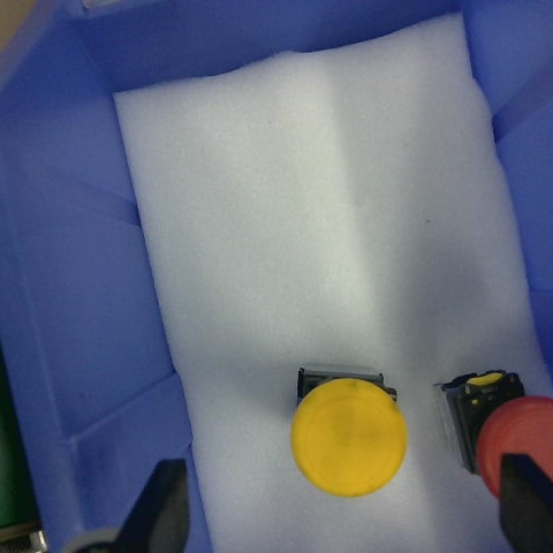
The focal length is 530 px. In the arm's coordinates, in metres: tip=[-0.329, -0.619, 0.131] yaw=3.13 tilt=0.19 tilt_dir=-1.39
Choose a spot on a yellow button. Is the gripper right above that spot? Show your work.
Yellow button: pixel (348, 432)
Going straight down, the gripper lands at: (339, 458)
Gap right in the picture ≈ 0.003 m
Gap up in the picture ≈ 0.008 m
Picture right, in the arm's axes = (cos(yaw), sin(yaw)) = (cos(3.13), sin(3.13)) = (-1.000, 0.012)
Picture up, in the arm's axes = (-sin(yaw), cos(yaw)) = (-0.012, -1.000)
Move = gap right × picture right + gap up × picture up = 0.003 × (-1.000, 0.012) + 0.008 × (-0.012, -1.000) = (-0.003, -0.008) m
New position = tip + move = (-0.329, -0.619) + (-0.003, -0.008) = (-0.332, -0.627) m
Distance to move = √((-0.003)² + (-0.008)²) = 0.009 m
Lined up (within 0.02 m)? 0.009 < 0.02, so yes
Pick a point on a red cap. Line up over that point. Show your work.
Red cap: pixel (540, 426)
Going straight down, the gripper lands at: (339, 458)
Gap right in the picture ≈ 0.068 m
Gap up in the picture ≈ 0.009 m
Picture right, in the arm's axes = (cos(yaw), sin(yaw)) = (cos(3.13), sin(3.13)) = (-1.000, 0.012)
Picture up, in the arm's axes = (-sin(yaw), cos(yaw)) = (-0.012, -1.000)
Move = gap right × picture right + gap up × picture up = 0.068 × (-1.000, 0.012) + 0.009 × (-0.012, -1.000) = (-0.068, -0.008) m
New position = tip + move = (-0.329, -0.619) + (-0.068, -0.008) = (-0.397, -0.627) m
Distance to move = √((-0.068)² + (-0.008)²) = 0.068 m
Lined up to begin with (within 0.02 m)? 0.068 ≥ 0.02, so no
